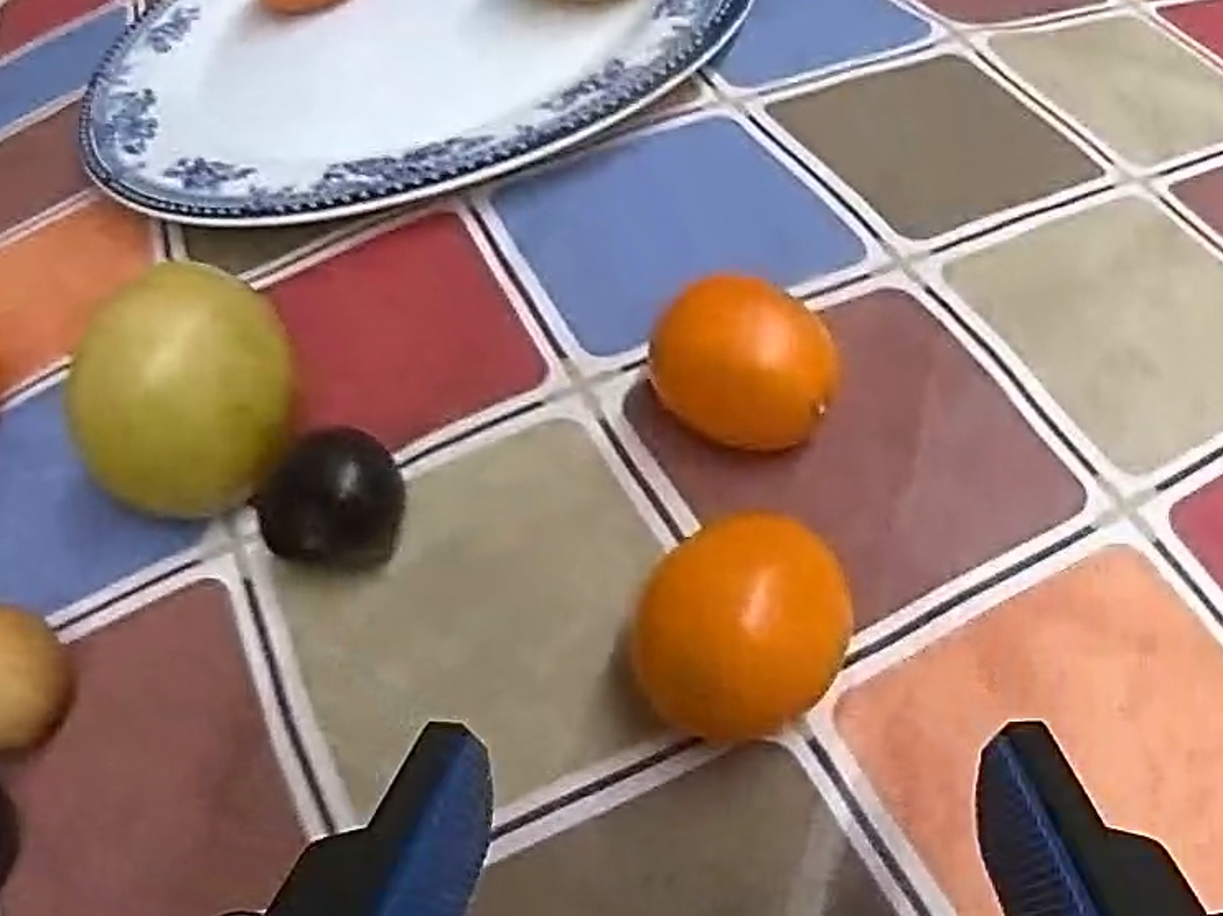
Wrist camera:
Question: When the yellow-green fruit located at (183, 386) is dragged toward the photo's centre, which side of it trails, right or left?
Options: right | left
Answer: left

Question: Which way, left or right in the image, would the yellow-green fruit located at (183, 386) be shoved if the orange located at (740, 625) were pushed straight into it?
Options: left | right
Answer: left

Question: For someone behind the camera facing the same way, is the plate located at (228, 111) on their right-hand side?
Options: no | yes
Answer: no

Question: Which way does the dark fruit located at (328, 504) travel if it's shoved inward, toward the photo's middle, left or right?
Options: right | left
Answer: right

